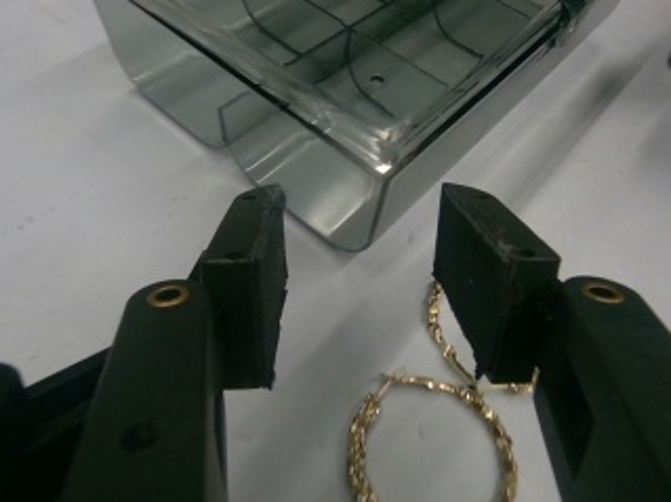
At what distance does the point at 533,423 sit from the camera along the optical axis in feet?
0.406

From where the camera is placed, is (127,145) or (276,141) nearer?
(276,141)

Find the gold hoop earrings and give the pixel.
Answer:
(438, 442)

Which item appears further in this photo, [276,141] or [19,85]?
[19,85]

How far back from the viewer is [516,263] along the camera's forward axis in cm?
7.1

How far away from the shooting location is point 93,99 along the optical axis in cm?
17.0

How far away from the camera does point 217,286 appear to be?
0.076 meters

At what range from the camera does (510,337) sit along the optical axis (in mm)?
74

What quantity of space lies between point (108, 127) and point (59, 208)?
0.038m

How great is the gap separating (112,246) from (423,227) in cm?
9.9

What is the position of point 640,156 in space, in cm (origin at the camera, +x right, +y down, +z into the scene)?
(12.3, -3.8, 18.2)

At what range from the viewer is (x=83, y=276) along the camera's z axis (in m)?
0.133

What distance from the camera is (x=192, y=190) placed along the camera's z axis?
15.3cm

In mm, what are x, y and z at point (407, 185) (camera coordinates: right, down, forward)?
(19, -18, 123)

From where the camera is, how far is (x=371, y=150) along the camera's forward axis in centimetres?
10.6

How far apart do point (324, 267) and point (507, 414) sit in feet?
0.219

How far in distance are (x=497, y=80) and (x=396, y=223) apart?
0.053 metres
